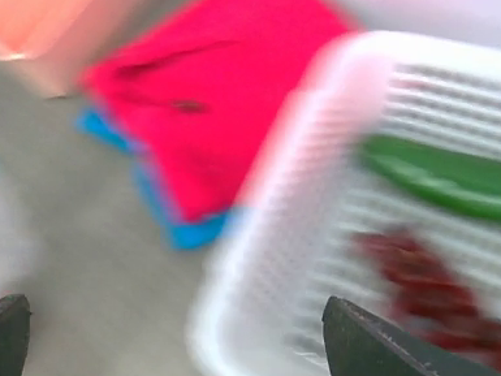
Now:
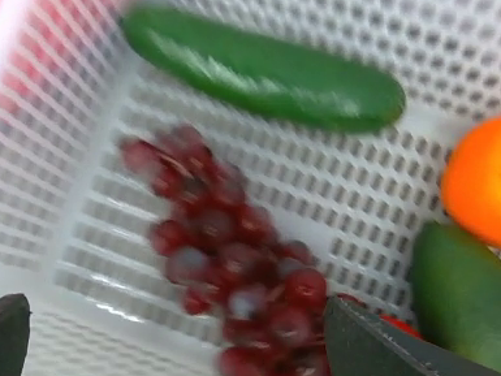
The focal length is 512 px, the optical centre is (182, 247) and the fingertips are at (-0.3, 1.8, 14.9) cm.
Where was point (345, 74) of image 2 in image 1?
out of view
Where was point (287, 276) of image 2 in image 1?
[495, 344]
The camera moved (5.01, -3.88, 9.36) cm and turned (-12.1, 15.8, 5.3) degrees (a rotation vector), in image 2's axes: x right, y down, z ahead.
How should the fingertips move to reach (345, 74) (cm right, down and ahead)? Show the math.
Match in image 1: out of view, so can't triangulate
Estimated depth ≈ 28.7 cm
Right of the camera = (x − centre x) × depth ÷ focal length = (345 − 182) × 28.7 ÷ 512 = 9.1 cm
Down from the camera = (y − centre y) × depth ÷ focal length = (74 − 247) × 28.7 ÷ 512 = -9.7 cm
From the fingertips = (right, down, depth) − fingertips = (9.1, -9.7, 28.7) − (-0.3, 1.8, 14.9) = (9.4, -11.5, 13.8) cm
Would closing now pinch that exact spot? no
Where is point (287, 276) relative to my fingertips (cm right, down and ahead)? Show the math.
Match in image 1: (495, 344)
Lens distortion: small
With the camera's turn undone = (495, 344) rotated by (12.1, -15.8, -5.3) degrees = (325, 210)
Shift in y = 210 − 276 = -66 px
Pixels from centre = 210 − 247 = -37 px
Depth = (focal length × move down − pixels from centre × move ahead) ÷ shift = (512 × (-3.88) − (-37) × 9.36) ÷ (-66) = (-1986.56 − (-346.32)) ÷ (-66) = -1640.24 ÷ (-66) = 24.9 cm
Right of the camera = (x − centre x) × depth ÷ focal length = (287 − 182) × 24.9 ÷ 512 = 5.1 cm
Down from the camera = (y − centre y) × depth ÷ focal length = (276 − 247) × 24.9 ÷ 512 = 1.4 cm
From the fingertips = (right, down, depth) − fingertips = (5.1, 1.4, 24.9) − (-0.3, 1.8, 14.9) = (5.4, -0.4, 10.0) cm
Would closing now pinch that exact spot? no
